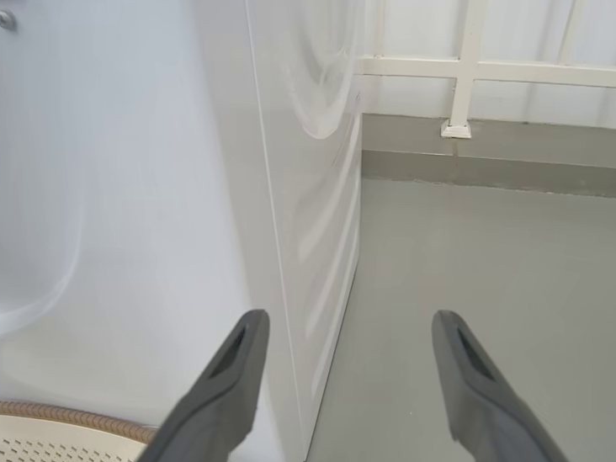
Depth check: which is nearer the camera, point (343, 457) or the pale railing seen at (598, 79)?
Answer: Checking point (343, 457) against the pale railing seen at (598, 79), the one with less depth is point (343, 457).
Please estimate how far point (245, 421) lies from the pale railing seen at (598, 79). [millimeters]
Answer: From point (245, 421) to the pale railing seen at (598, 79) it is 1169mm.
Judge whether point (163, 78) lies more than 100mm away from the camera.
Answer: yes
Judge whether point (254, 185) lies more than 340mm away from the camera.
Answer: no
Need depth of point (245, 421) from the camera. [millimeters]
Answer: Judging by eye, point (245, 421) is 84mm from the camera.
